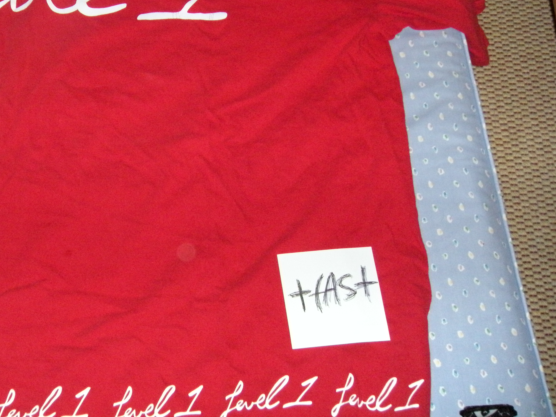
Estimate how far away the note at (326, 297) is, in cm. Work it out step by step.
Edge pixels: (284, 302), (381, 292)
Physical size ~ 9.2 cm
Size in the image = sqrt((381 - 284)**2 + (302 - 292)**2) = 98 px
Focal length ~ 1300 px
Depth = focal length * physical size / size in the image = 1300 * 9.2 / 98 = 122.0 cm
